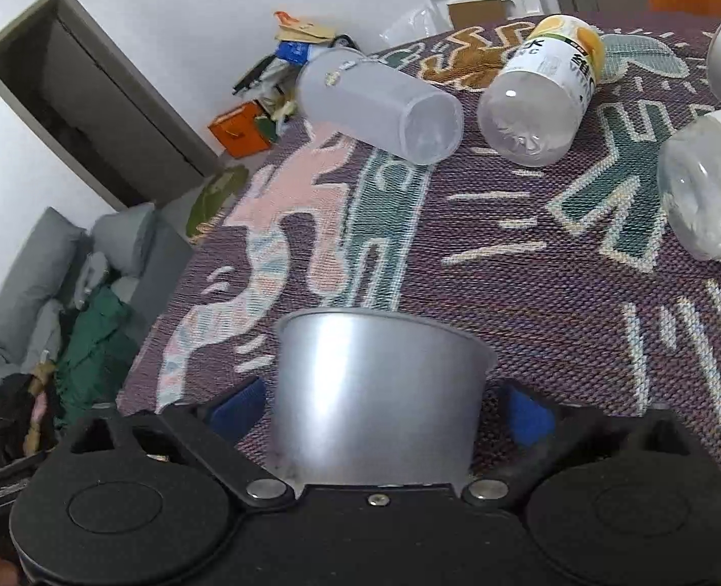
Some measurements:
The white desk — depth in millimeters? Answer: no white desk in this image
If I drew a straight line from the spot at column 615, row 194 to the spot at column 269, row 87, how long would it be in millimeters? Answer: roughly 1942mm
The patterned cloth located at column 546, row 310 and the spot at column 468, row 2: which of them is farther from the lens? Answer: the spot at column 468, row 2
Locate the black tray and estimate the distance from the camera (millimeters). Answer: not in this picture
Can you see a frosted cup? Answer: yes
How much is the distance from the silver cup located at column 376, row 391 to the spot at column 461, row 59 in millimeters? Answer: roughly 360mm
